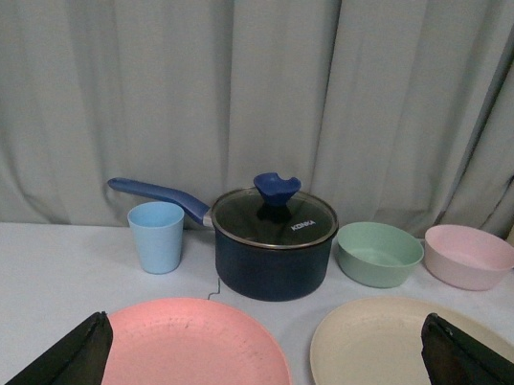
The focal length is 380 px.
Please estimate how far the pink plate at (190, 378) lies ahead of the gripper tips along its pointing axis. (Unit: centimeters) No need to be exact.
Answer: about 19 cm
to point at the pink plate at (190, 378) how must the gripper move in left right and up down
(Unit: centimeters) No need to be exact.
Answer: 4 cm left, 25 cm down
